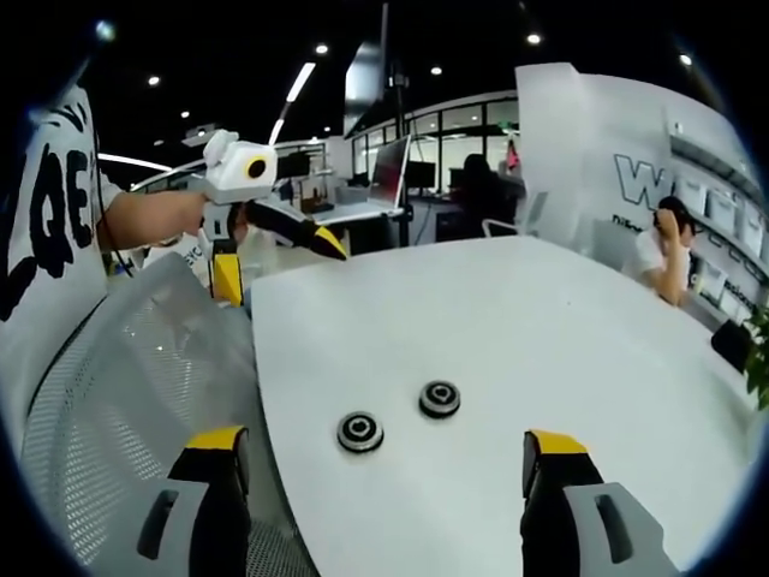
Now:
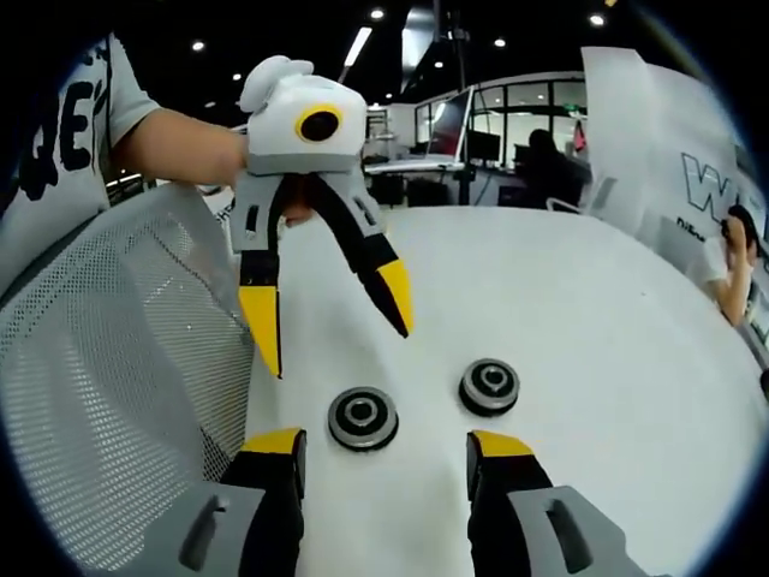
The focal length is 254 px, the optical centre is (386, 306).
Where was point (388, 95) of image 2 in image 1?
[327, 128]
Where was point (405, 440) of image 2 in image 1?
[389, 442]
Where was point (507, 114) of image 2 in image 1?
[442, 138]
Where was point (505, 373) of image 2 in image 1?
[448, 389]
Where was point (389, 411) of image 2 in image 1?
[377, 424]
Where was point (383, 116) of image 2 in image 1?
[322, 149]
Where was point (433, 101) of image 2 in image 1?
[369, 131]
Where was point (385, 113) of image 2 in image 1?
[323, 147]
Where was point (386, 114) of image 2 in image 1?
[324, 148]
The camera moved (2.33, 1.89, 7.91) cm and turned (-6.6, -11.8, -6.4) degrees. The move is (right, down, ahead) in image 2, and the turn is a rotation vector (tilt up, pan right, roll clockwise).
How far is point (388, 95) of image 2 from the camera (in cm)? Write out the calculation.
In image 1: (327, 128)
Lens distortion: too large to triangulate
Depth by eye ≈ 350.6 cm
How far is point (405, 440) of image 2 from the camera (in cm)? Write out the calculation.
In image 1: (389, 442)
Lens distortion: too large to triangulate
Depth by eye ≈ 14.5 cm
